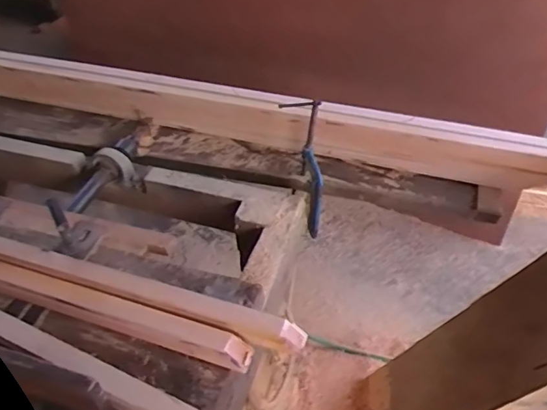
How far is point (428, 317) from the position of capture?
5.758ft

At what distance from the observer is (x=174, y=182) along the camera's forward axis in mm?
1205

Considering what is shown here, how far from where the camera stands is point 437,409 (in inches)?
49.04

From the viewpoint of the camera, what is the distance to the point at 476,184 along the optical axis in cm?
118.0

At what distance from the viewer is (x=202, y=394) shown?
75.5cm

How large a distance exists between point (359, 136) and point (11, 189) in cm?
96.7

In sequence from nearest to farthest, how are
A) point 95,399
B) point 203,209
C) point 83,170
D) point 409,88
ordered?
1. point 95,399
2. point 203,209
3. point 83,170
4. point 409,88

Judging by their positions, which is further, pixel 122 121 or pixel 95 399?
pixel 122 121

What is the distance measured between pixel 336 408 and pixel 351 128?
2.844 feet

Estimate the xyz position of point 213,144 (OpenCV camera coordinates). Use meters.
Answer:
(-0.163, -0.165, 1.339)

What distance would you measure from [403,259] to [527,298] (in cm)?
86.1

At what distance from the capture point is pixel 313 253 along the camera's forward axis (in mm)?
1977

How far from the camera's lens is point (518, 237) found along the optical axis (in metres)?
2.013

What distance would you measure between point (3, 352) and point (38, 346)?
2.87 inches

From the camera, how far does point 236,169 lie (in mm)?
1283

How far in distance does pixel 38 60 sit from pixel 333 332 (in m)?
1.314

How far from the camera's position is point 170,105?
135.7 centimetres

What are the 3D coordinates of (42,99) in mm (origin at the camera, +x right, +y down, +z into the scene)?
(-713, -327, 1527)

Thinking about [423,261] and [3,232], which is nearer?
[3,232]

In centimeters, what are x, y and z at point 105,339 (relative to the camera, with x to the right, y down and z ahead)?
(-28.1, 22.4, 82.5)

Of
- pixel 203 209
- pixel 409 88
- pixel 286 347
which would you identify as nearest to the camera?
pixel 286 347

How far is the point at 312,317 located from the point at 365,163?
72.4 centimetres
